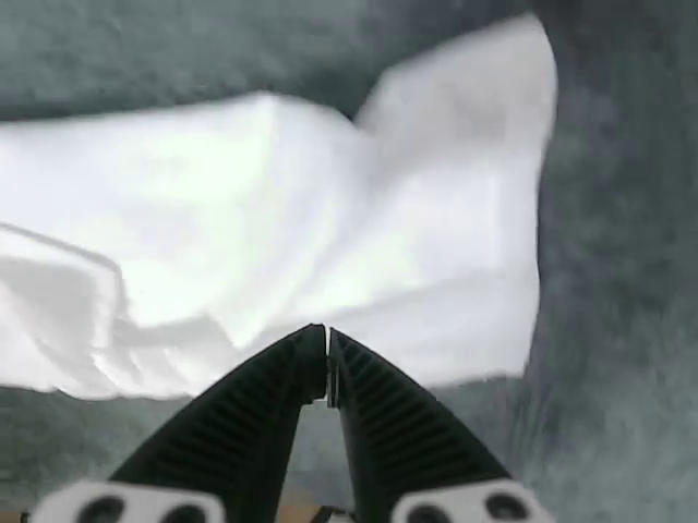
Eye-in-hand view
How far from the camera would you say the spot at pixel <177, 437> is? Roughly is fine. 3in.
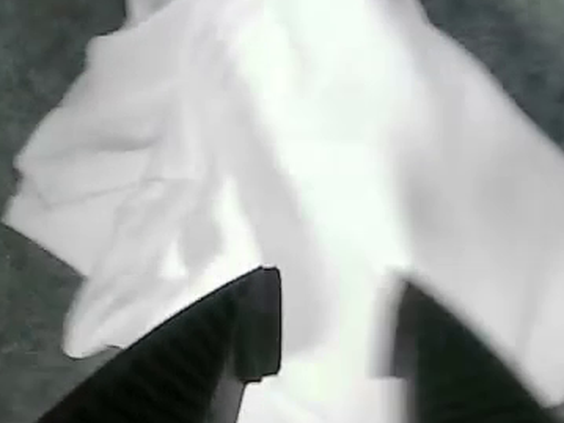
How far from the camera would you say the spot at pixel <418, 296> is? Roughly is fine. 5in.
